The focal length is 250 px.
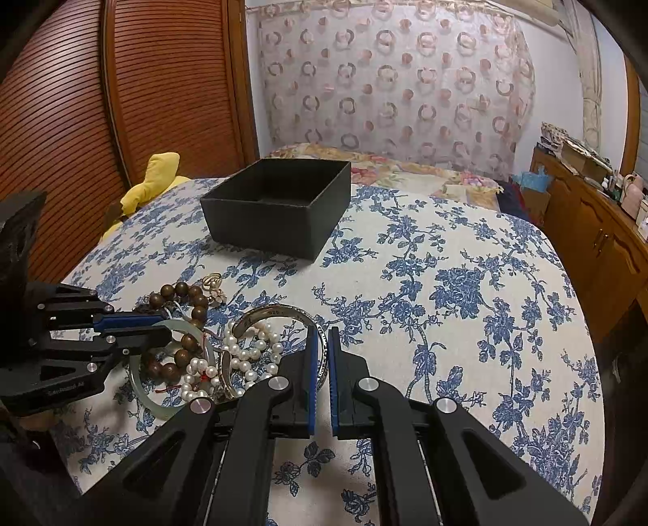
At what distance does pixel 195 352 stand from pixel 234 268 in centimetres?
10.0

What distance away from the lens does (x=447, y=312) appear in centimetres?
17.8

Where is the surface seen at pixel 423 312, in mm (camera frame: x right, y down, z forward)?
(78, 30, 181)

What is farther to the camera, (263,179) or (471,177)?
(471,177)

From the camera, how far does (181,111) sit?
79.7cm

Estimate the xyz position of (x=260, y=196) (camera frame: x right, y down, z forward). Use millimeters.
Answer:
(-88, -108, 334)

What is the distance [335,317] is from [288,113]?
2291mm

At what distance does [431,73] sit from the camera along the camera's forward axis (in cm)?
130.0

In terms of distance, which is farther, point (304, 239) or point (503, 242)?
point (503, 242)

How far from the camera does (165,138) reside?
2.547 feet

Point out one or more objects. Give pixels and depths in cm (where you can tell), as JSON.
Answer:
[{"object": "silver cuff", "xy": [322, 356]}, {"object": "black box", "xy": [280, 211], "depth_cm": 20.4}]

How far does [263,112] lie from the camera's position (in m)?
1.938

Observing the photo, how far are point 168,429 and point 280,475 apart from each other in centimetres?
8.6

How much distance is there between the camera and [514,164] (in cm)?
144.7

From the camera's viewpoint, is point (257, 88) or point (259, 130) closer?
point (257, 88)

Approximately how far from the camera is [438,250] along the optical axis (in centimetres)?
23.6

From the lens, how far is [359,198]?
326 millimetres

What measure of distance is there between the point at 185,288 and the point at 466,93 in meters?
2.136
